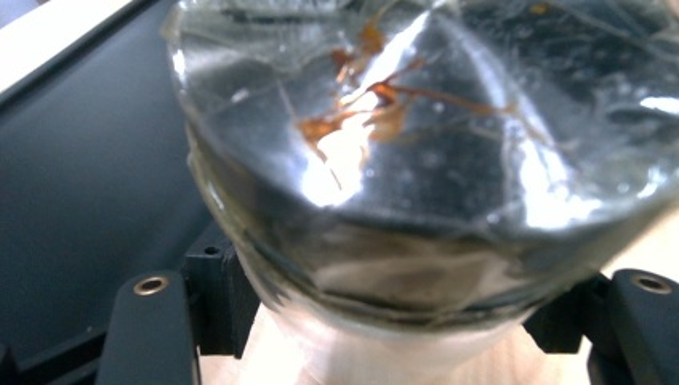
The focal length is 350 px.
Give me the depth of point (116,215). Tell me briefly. In camera coordinates, point (116,215) has a depth of 7.2 in.
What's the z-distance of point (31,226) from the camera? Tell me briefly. In camera coordinates, point (31,226) has a depth of 7.1 in.
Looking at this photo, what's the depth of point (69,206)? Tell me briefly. Point (69,206) sits 7.4 in from the camera.
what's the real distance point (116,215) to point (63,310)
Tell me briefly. The vector from point (116,215) to point (63,310) has a length of 2.0 in.
